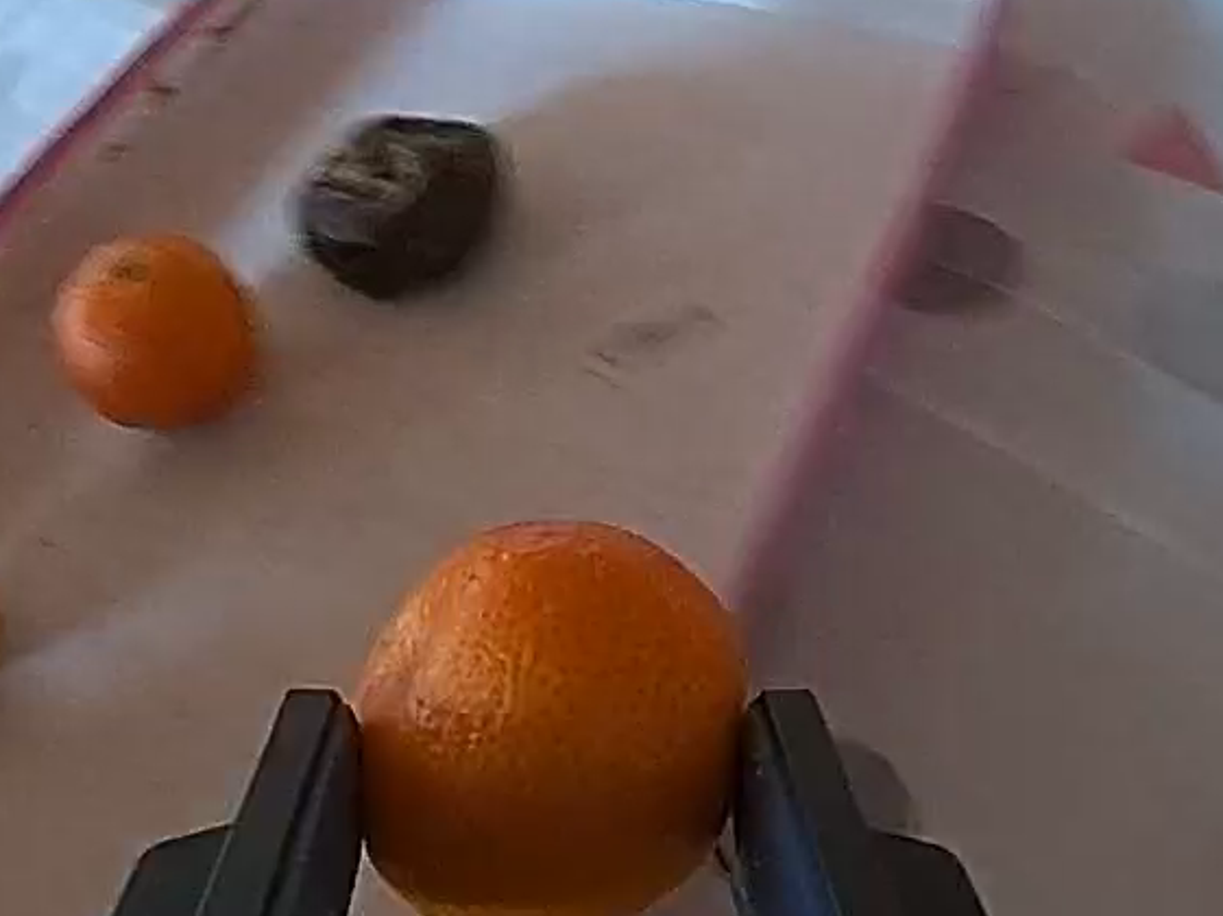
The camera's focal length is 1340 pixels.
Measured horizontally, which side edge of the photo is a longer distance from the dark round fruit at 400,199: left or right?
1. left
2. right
2
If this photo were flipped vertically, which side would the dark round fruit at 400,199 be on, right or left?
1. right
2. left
2
